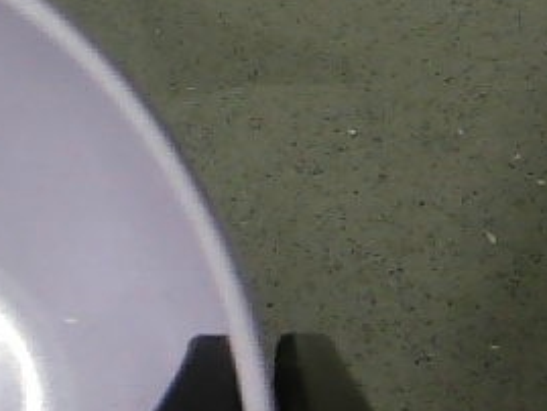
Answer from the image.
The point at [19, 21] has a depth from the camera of 0.130 m.
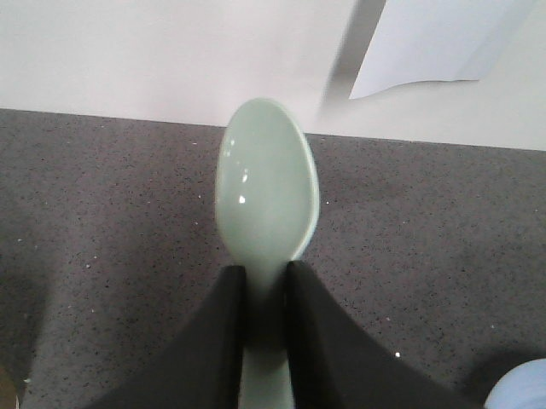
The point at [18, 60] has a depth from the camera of 0.457 m.
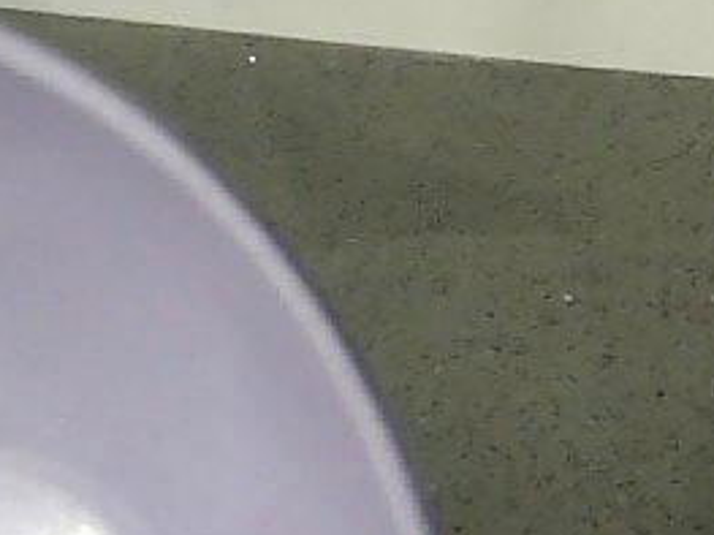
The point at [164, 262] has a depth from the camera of 0.140 m.
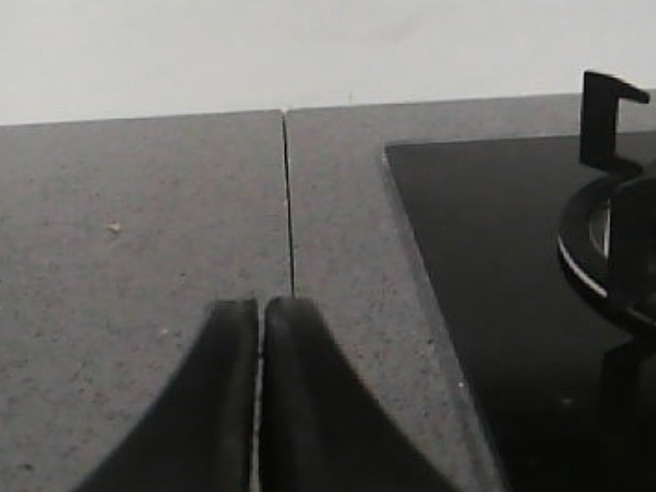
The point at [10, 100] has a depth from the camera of 0.644 m.
